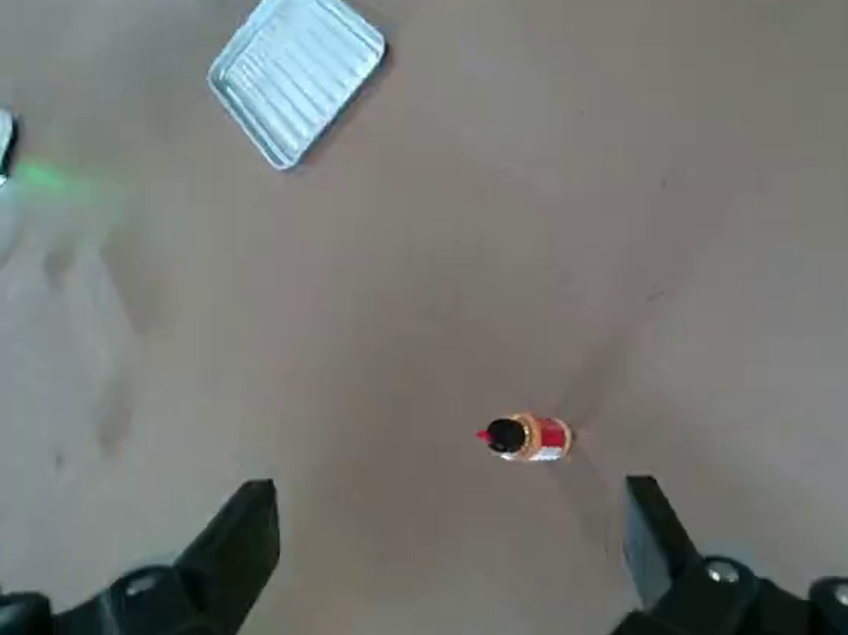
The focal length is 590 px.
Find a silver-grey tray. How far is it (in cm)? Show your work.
Pixel: (306, 52)
Endpoints: (243, 128), (344, 2)
Span in pixels = sqrt((344 - 243)^2 + (128 - 2)^2) = 161 px
Physical span ≈ 20.2 cm
Distance from the camera = focal length * physical span / span in pixels = 590 * 20.2 / 161 = 74.0 cm
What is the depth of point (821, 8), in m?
0.465
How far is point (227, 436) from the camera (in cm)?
63.2
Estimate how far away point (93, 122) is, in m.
0.939
